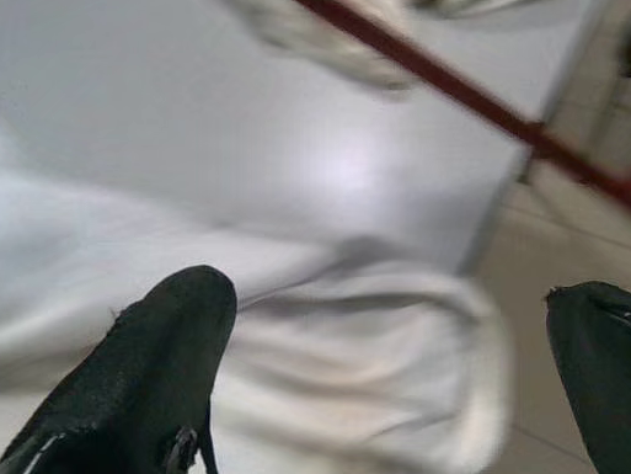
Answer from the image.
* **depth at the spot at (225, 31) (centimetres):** 38.2
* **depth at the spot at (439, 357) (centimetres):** 19.0
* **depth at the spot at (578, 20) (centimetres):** 37.3
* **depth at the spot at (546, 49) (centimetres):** 34.8
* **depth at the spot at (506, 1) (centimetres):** 39.6
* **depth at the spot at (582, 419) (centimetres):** 8.3
